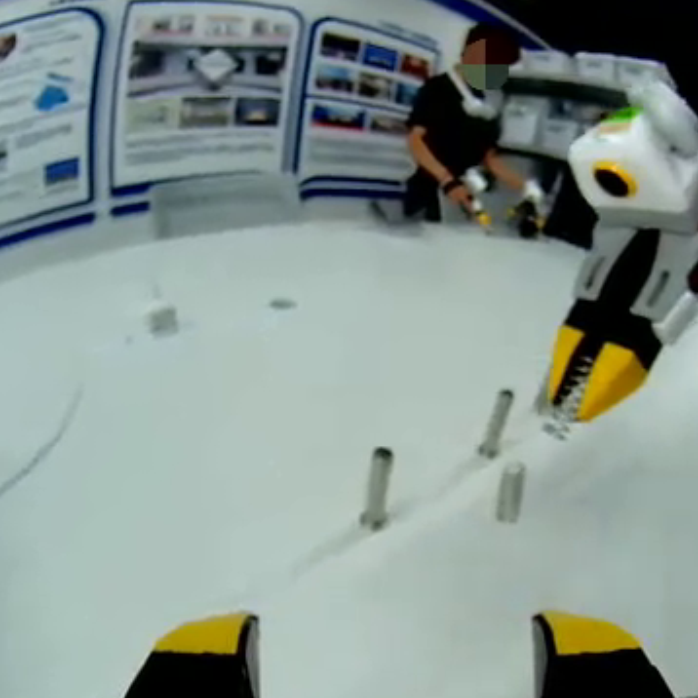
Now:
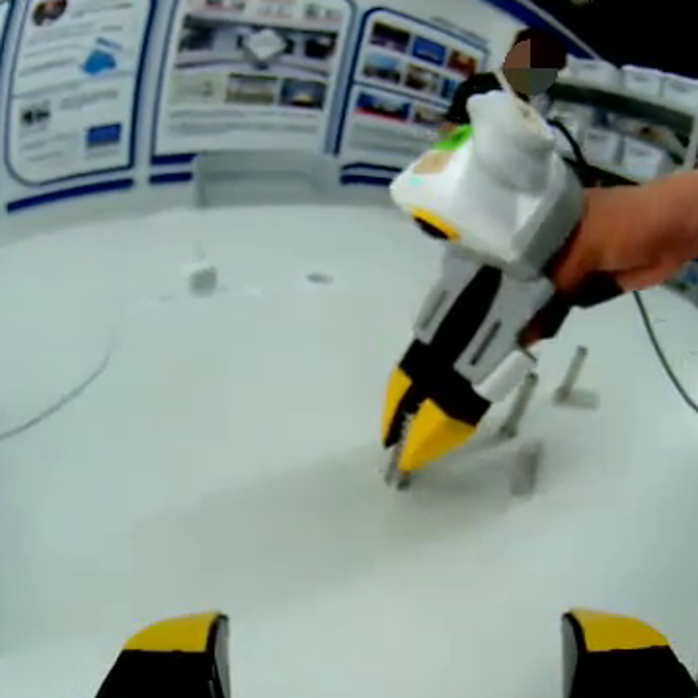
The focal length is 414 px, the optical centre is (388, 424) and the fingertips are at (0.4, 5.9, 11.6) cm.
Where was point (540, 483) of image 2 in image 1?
[525, 503]
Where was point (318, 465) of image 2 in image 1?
[299, 505]
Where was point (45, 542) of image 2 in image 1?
[33, 610]
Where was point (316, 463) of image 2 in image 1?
[297, 503]
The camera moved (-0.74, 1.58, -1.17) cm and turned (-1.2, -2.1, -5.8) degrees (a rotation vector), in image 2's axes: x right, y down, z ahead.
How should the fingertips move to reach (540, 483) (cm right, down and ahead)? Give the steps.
Match in image 1: (525, 503)
Lens distortion: too large to triangulate
Depth ≈ 30.0 cm
Right of the camera ≈ 11.6 cm
Down from the camera ≈ 4.5 cm
Offset = (right, down, depth) - fingertips = (11.6, 4.5, 30.0) - (0.4, 5.9, 11.6) = (11.2, -1.4, 18.4) cm
Between the fingers? no
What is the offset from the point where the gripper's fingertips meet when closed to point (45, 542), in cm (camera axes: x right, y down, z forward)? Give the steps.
Match in image 1: (33, 610)
Lens distortion: too large to triangulate
Depth ≈ 17.4 cm
Right of the camera ≈ -20.2 cm
Down from the camera ≈ 7.0 cm
Offset = (right, down, depth) - fingertips = (-20.2, 7.0, 17.4) - (0.4, 5.9, 11.6) = (-20.6, 1.1, 5.8) cm
Between the fingers? no
